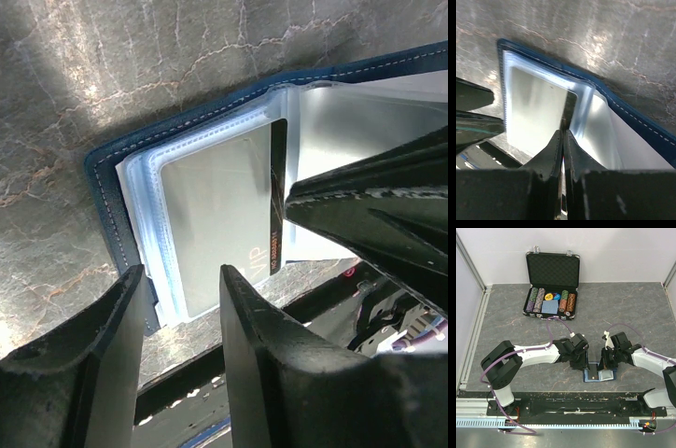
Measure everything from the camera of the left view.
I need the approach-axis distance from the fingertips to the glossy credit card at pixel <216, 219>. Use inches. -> 1.1 inches
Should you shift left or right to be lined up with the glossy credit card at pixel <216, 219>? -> Right
